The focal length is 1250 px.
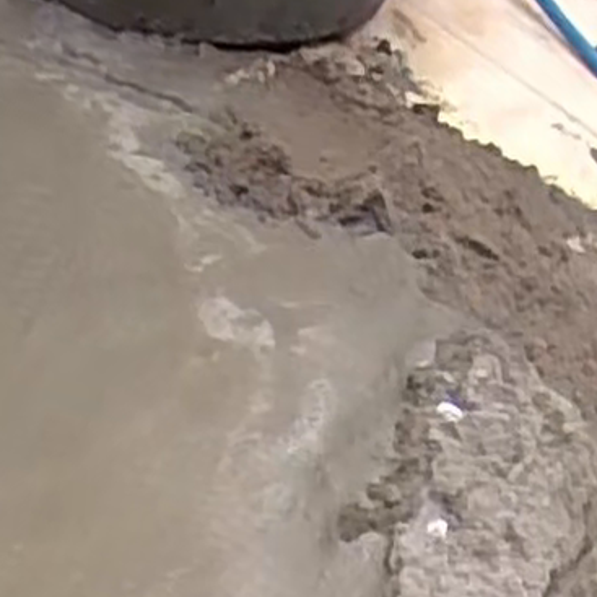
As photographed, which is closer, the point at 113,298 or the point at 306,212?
the point at 113,298

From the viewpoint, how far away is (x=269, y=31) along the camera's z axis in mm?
1254

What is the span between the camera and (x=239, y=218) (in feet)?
3.285

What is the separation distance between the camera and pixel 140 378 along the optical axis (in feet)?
2.756

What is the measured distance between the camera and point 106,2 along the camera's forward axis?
1211mm

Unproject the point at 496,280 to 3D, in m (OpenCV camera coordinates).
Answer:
(0.163, -0.015, 1.019)

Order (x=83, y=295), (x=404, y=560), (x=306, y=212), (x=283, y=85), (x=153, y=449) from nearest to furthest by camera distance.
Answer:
(x=404, y=560), (x=153, y=449), (x=83, y=295), (x=306, y=212), (x=283, y=85)

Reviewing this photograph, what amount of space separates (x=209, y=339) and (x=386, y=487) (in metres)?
0.199

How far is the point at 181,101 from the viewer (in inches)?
45.57

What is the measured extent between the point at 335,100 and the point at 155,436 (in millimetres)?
493

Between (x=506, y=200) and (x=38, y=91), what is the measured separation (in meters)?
0.451

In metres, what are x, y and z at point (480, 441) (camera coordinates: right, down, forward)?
(0.111, 0.087, 0.754)

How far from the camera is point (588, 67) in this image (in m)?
1.537

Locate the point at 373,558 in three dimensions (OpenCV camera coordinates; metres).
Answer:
(0.041, 0.144, 0.689)

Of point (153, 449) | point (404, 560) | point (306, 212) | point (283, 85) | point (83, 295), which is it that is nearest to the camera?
point (404, 560)

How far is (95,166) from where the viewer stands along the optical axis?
3.456 feet

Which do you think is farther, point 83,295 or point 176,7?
point 176,7

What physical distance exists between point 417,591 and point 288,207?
44.6 cm

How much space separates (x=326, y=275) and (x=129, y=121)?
293 millimetres

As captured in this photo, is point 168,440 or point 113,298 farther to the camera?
point 113,298

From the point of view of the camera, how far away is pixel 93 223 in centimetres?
97.0

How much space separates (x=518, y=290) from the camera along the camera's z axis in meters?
1.034

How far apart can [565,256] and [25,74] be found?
1.782 ft
